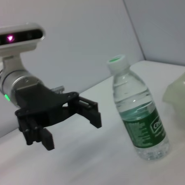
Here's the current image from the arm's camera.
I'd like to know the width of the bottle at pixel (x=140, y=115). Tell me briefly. About 5.8 cm across.
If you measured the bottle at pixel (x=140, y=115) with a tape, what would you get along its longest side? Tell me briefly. Estimated 18.2 cm.
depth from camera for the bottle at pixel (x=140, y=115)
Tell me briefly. 38.7 cm.
